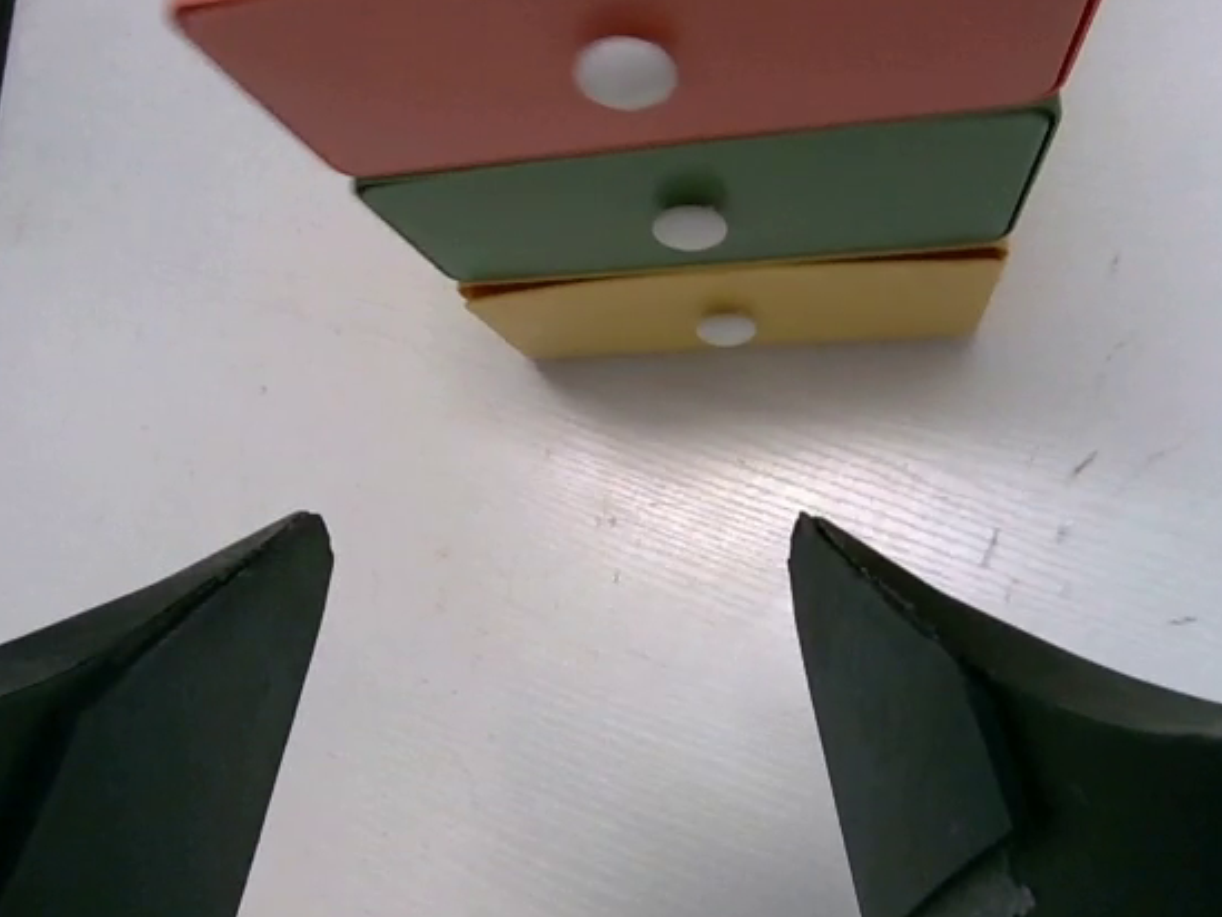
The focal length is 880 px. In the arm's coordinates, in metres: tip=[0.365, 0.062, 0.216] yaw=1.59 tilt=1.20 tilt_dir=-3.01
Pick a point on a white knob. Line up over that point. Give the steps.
White knob: at (622, 70)
Where the gripper would land: (721, 632)
Gap right in the image ~ 0.011 m, after correcting for the viewing angle (in raw pixels, the point is left of the landing spot)
Gap up in the image ~ 0.096 m
Image right, in the arm's axes = (cos(yaw), sin(yaw)) = (cos(1.59), sin(1.59)) = (-0.019, 1.000)
Image up, in the arm's axes = (-sin(yaw), cos(yaw)) = (-1.000, -0.019)
Move = gap right * image right + gap up * image up = 0.011 * (-0.019, 1.000) + 0.096 * (-1.000, -0.019) = (-0.096, 0.009) m
New position = tip + move = (0.365, 0.062) + (-0.096, 0.009) = (0.269, 0.071) m
Length of the move = sqrt((-0.096)**2 + 0.009**2) = 0.096 m
Lined up already (within 0.02 m)? 0.096 >= 0.02, so no
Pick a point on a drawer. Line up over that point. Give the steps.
Drawer: at (432, 30)
Where the gripper would land: (721, 632)
Gap right in the image ~ -0.025 m
Gap up in the image ~ 0.102 m
Image right, in the arm's axes = (cos(yaw), sin(yaw)) = (cos(1.59), sin(1.59)) = (-0.019, 1.000)
Image up, in the arm's axes = (-sin(yaw), cos(yaw)) = (-1.000, -0.019)
Move = gap right * image right + gap up * image up = -0.025 * (-0.019, 1.000) + 0.102 * (-1.000, -0.019) = (-0.102, -0.027) m
New position = tip + move = (0.365, 0.062) + (-0.102, -0.027) = (0.263, 0.035) m
Length of the move = sqrt((-0.102)**2 + (-0.027)**2) = 0.106 m
Lined up already (within 0.02 m)? 0.106 >= 0.02, so no
